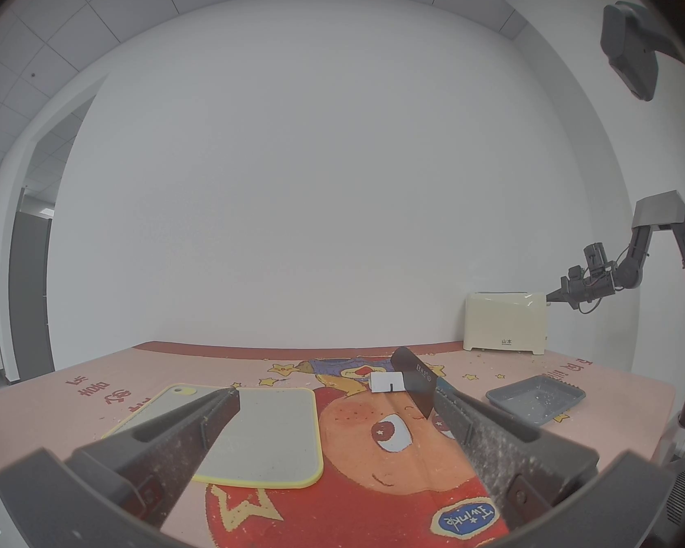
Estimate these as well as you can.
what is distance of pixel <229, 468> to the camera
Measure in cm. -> 13.6 cm
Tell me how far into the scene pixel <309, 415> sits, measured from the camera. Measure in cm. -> 24.5 cm
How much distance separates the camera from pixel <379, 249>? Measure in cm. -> 62.1 cm
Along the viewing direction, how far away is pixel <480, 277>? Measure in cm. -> 64.1 cm
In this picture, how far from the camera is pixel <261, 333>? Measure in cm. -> 57.1 cm
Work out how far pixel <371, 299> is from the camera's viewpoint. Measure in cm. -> 60.7 cm
